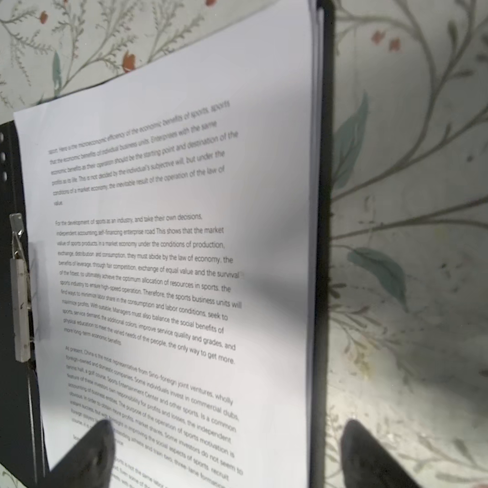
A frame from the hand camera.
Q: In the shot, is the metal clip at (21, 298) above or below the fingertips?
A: Above.
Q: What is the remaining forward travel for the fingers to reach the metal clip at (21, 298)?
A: 4.8 inches.
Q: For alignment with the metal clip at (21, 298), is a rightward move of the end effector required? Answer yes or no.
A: No.
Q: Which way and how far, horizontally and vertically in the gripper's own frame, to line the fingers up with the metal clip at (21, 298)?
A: Left by 5.7 inches / down by 1.2 inches.
